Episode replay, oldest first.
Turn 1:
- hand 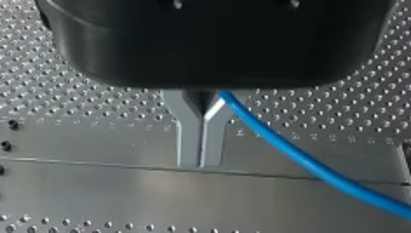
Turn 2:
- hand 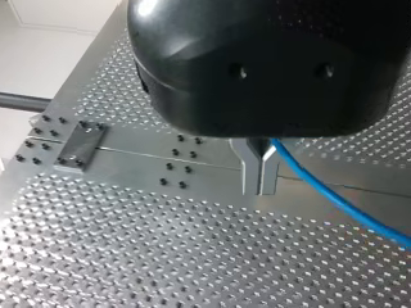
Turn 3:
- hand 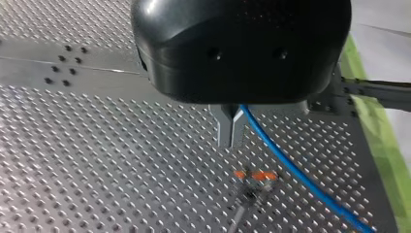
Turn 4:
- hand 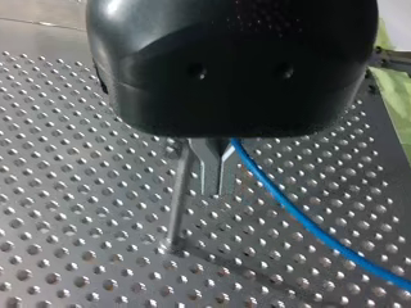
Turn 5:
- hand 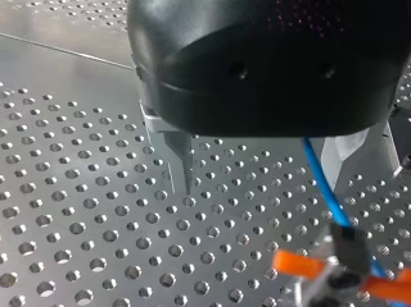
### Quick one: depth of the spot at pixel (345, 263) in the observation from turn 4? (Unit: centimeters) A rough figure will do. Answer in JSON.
{"result_cm": 31}

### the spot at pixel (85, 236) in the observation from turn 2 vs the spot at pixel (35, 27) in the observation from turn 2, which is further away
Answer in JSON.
{"result": "spot at pixel (35, 27) in the observation from turn 2"}

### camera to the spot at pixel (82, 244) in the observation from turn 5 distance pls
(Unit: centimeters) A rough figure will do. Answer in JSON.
{"result_cm": 23}

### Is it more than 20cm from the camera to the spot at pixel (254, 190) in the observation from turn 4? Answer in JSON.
{"result": true}

